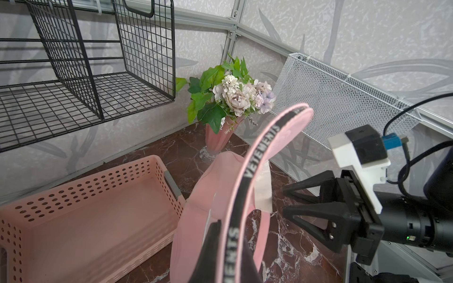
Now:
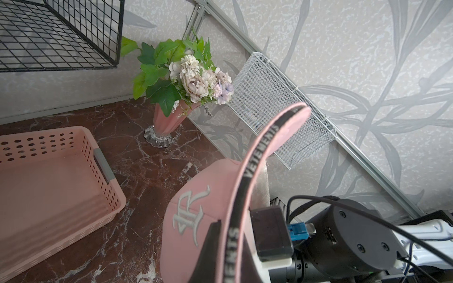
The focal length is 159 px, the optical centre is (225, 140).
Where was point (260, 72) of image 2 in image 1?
[301, 71]
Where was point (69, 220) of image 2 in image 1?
[152, 232]
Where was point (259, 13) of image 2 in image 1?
[289, 16]
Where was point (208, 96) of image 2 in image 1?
[251, 107]
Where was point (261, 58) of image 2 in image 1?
[299, 57]
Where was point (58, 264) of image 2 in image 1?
[148, 270]
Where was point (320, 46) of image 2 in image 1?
[370, 22]
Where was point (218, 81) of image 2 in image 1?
[258, 91]
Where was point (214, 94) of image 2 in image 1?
[256, 104]
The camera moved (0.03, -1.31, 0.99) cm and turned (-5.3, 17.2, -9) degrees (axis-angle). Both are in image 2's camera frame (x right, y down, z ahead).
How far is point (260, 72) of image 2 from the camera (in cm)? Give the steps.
Same point in image 1: (301, 71)
Lens distortion: small
With the camera's turn undone = (301, 71) rotated by (5.3, -17.2, 9) degrees = (260, 69)
Parallax in y = 69 - 72 = -3 px, too small to triangulate
Estimated depth ≈ 56.4 cm
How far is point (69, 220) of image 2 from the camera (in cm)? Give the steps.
Same point in image 1: (152, 232)
Lens distortion: small, but non-square pixels can throw off triangulation
Estimated depth ≈ 32.0 cm
